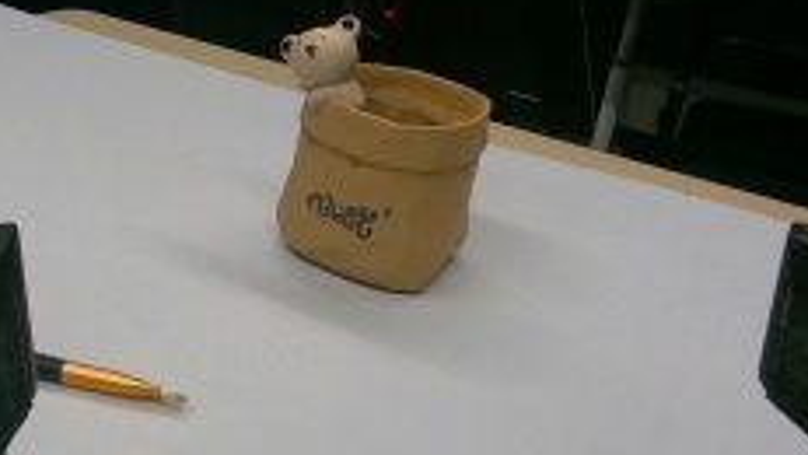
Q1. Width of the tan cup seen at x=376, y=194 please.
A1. approx. 7.1 centimetres

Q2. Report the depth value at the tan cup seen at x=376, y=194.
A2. approx. 30.2 centimetres

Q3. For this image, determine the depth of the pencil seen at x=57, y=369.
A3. approx. 25.2 centimetres

